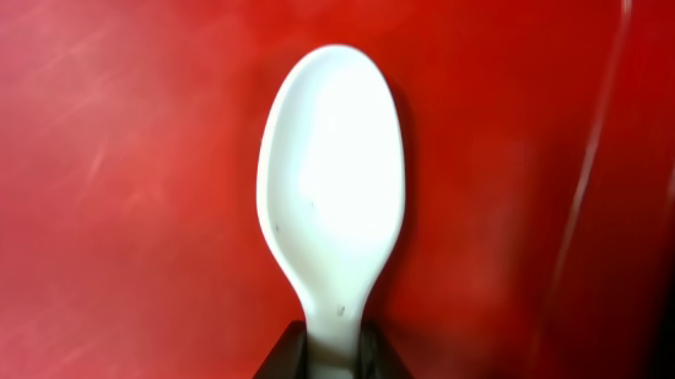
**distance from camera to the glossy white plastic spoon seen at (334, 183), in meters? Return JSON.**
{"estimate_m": 0.091}

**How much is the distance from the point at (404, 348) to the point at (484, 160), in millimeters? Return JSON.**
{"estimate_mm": 49}

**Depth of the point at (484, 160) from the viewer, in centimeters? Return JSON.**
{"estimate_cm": 9.5}

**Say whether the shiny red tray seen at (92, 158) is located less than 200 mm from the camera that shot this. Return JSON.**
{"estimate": true}

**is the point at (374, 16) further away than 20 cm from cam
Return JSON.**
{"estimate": false}

